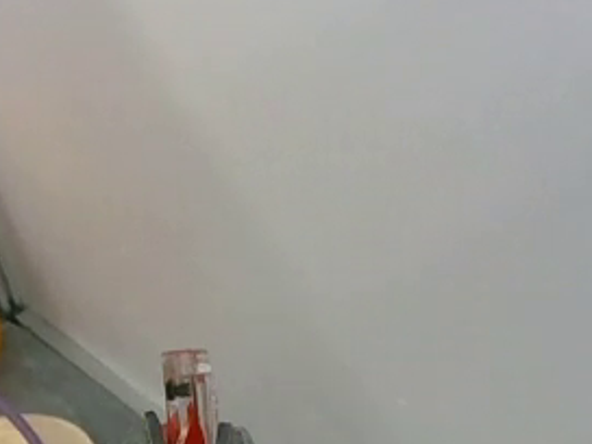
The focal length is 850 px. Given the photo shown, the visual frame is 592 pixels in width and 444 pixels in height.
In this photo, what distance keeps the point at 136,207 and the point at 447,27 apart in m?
0.363

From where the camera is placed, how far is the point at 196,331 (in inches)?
28.74

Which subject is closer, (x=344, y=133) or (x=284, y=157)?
(x=344, y=133)

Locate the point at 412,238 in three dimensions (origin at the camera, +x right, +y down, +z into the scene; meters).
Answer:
(0.064, 0.010, 0.488)

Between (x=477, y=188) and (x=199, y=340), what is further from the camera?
(x=199, y=340)

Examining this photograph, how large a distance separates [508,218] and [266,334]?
265 mm

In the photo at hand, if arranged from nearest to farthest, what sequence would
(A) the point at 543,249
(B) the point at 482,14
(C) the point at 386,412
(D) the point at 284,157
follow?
(B) the point at 482,14, (A) the point at 543,249, (D) the point at 284,157, (C) the point at 386,412

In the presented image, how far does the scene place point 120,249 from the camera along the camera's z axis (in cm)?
76.0

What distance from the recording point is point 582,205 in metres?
0.401

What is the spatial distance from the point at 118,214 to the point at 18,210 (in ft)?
0.722

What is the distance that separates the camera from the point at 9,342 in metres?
0.975

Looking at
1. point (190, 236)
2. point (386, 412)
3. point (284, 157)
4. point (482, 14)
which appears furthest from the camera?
point (190, 236)

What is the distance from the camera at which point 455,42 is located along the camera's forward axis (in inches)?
16.14

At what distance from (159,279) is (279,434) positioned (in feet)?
0.553

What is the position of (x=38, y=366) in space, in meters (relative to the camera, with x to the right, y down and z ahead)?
(-0.292, 0.163, 0.933)

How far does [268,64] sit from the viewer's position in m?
0.508

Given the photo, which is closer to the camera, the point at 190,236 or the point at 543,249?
the point at 543,249

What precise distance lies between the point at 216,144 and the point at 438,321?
192 mm

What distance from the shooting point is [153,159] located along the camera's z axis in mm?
650

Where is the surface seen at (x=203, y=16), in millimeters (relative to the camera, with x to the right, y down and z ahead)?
(-57, -123, 530)

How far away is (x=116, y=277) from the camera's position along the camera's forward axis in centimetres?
79.6

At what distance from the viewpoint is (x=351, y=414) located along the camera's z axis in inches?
24.30
